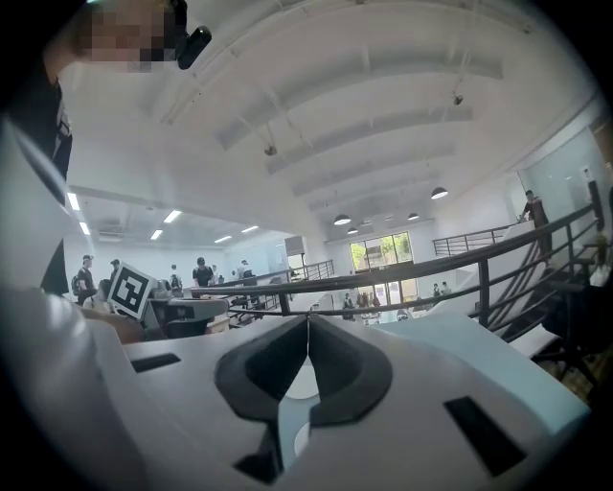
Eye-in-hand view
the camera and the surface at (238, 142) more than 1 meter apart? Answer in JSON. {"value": true}
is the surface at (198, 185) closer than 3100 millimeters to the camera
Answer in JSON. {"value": true}
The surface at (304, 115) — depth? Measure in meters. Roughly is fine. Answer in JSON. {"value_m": 2.21}
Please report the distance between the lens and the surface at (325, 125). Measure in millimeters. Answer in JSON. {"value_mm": 2517}
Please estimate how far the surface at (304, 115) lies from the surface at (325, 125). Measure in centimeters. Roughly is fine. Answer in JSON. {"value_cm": 53}
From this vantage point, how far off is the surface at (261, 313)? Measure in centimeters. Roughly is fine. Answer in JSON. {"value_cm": 118}
